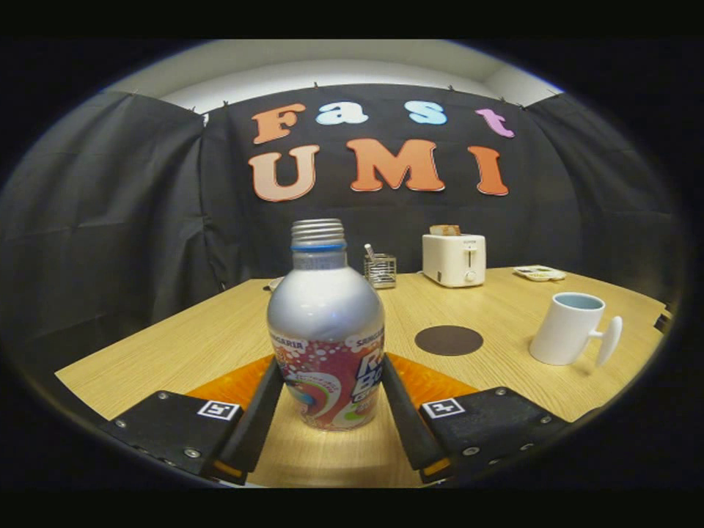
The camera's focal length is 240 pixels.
In this image, the depth of the bottle @ <326, 330> is roughly 10.3 cm.
The camera's distance to the dark round coaster @ <449, 339> comes out to 29.4 cm.
Comparing the toaster @ <454, 259> with the spot at <339, 156>, the object at greater depth is the spot at <339, 156>.
Comparing the spot at <209, 196> and the spot at <465, 160>, the more distant object is the spot at <209, 196>.
The depth of the spot at <133, 289> is 59.1 cm.
As the crow flies, the toaster @ <454, 259> to the dark round coaster @ <449, 339> is 29.4 cm.
The distance from the camera to the spot at <296, 422> is 14.7 cm.
